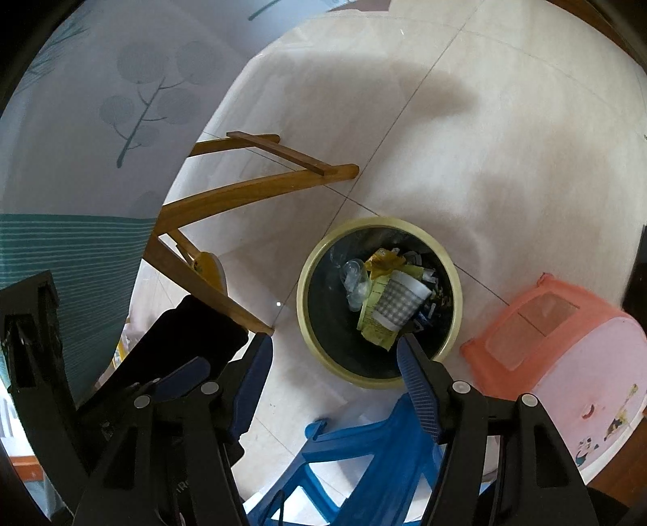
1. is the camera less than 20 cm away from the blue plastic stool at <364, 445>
no
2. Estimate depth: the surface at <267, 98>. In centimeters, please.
86.1 cm
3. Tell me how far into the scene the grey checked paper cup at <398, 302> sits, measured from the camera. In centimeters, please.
38.6 cm
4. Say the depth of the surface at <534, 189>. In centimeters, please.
43.3 cm
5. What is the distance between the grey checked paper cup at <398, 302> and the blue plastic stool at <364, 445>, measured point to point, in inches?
12.1 in
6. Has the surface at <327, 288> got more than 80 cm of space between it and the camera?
no
